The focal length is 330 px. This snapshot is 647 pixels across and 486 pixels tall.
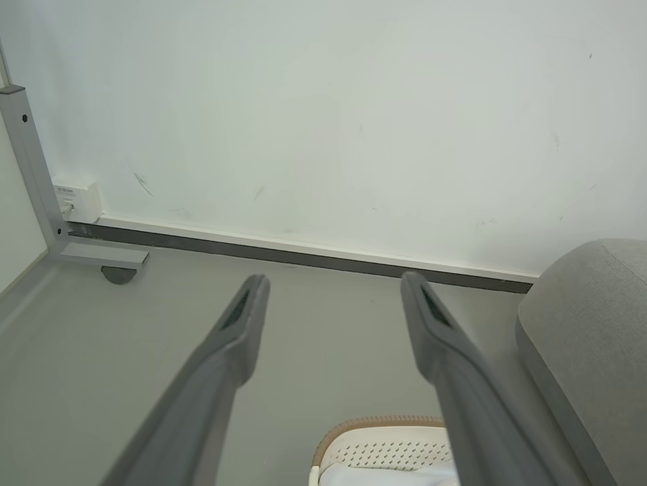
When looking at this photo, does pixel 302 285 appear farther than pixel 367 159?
Yes

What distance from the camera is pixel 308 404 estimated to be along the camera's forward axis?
0.57 meters

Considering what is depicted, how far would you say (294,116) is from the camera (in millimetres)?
685

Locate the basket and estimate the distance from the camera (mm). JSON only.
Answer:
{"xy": [381, 442], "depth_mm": 426}

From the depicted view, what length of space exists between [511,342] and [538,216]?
32.5 cm

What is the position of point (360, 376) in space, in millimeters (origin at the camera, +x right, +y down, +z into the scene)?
(75, 265, 635)

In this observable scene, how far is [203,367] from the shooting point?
0.246ft

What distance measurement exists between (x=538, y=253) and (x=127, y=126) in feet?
3.47

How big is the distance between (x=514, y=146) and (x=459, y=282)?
38.9cm

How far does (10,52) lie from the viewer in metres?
0.61

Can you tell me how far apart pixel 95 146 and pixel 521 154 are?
941mm

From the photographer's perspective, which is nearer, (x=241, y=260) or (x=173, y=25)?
(x=173, y=25)

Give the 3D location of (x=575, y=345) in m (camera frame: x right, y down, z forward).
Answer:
(0.437, 0.177, 0.542)

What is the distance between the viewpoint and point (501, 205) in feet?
2.63

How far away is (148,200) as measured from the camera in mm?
783

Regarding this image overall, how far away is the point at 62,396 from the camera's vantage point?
504mm

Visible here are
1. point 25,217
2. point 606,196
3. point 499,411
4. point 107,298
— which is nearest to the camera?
point 499,411

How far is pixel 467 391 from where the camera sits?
0.217 feet
